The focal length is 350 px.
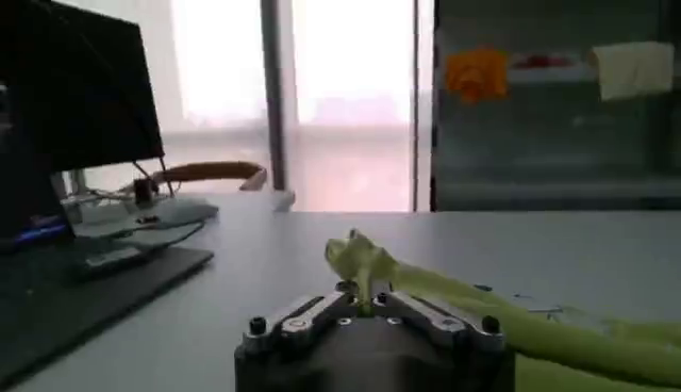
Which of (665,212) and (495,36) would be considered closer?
(665,212)

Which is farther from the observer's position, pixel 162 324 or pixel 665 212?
pixel 665 212

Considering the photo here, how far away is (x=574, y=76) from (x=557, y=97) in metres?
0.39

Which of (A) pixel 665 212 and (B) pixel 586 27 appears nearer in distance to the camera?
(A) pixel 665 212

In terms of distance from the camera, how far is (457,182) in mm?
1218

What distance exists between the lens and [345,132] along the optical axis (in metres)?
1.76

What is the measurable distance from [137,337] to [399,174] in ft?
5.12

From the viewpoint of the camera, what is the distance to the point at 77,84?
0.70 meters

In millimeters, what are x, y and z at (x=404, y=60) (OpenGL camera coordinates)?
(297, 657, -1644)

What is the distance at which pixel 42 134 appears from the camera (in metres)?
0.64

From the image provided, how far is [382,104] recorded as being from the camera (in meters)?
1.71

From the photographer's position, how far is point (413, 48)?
5.291ft

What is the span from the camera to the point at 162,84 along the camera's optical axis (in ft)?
6.11

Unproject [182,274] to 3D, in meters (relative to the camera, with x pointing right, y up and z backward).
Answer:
(-0.178, -0.082, -0.390)

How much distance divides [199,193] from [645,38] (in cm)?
171.0

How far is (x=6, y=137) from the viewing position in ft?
1.55

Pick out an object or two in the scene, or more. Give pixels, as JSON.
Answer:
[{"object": "green fabric", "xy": [362, 266]}]

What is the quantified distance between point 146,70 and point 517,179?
1201 millimetres
